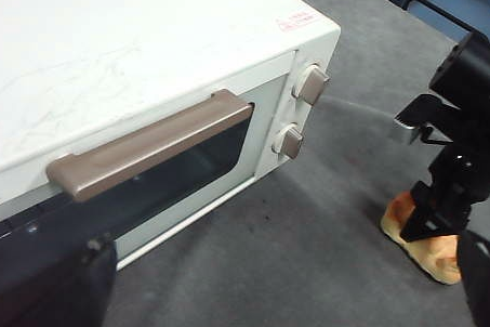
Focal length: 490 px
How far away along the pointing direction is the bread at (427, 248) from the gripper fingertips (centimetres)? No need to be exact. Around 33 centimetres forward.
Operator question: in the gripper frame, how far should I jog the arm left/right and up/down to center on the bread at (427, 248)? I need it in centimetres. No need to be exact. It's 14 centimetres right and 22 centimetres down.
